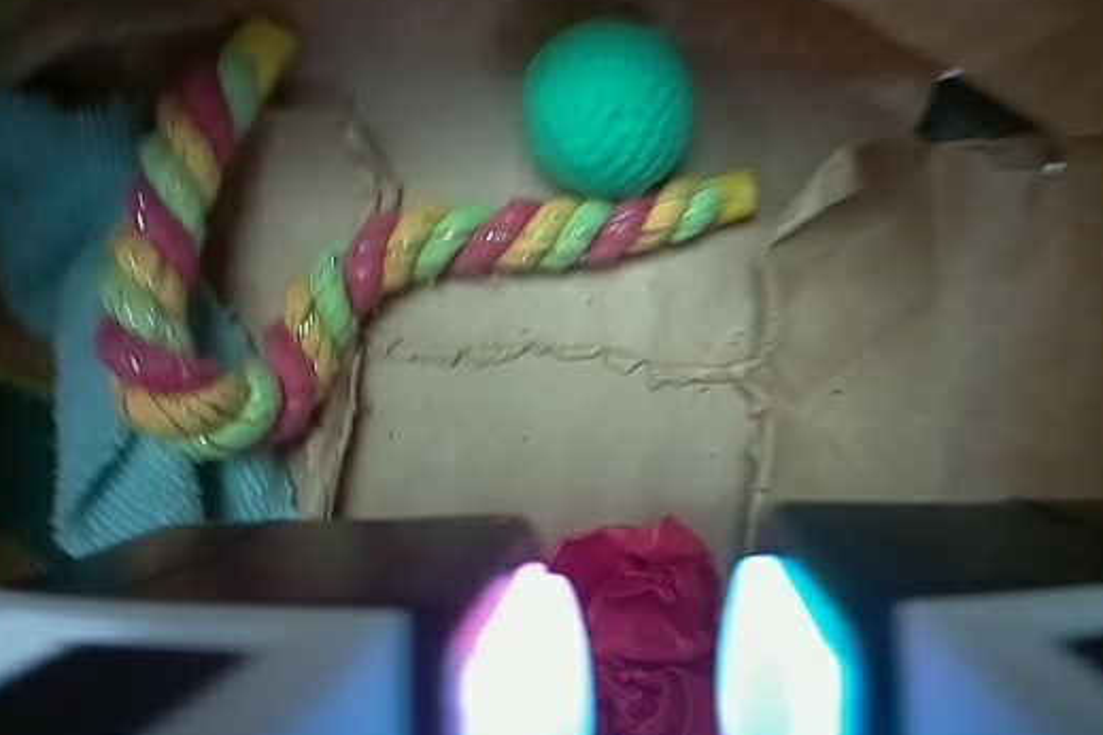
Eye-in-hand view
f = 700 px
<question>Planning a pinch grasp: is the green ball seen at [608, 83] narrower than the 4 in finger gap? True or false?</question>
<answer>true</answer>
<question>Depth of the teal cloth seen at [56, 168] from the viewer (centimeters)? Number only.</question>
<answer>15.8</answer>
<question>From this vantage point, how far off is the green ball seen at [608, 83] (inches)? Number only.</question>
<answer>6.2</answer>
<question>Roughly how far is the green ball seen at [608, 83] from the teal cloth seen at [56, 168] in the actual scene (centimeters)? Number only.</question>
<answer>13.3</answer>
